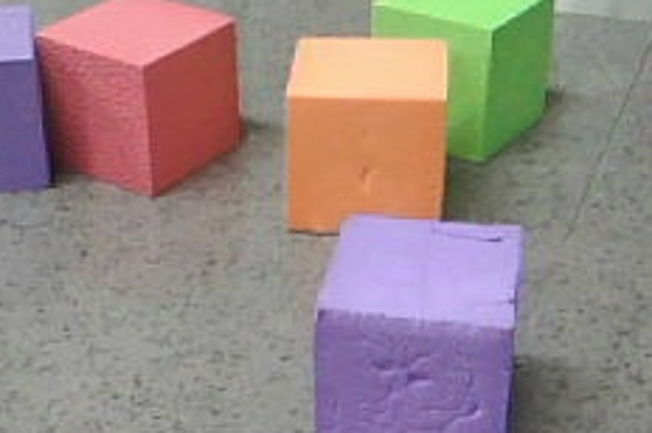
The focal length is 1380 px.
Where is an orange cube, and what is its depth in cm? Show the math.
Location: (366, 97)
Opposite edges: (288, 134), (445, 134)
Apparent span = 445 - 288 = 157 px
True span ≈ 6.0 cm
Depth = focal length * true span / apparent span = 1380 * 6.0 / 157 = 52.7 cm
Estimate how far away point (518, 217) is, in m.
0.569
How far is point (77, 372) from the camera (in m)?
0.483
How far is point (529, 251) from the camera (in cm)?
54.6
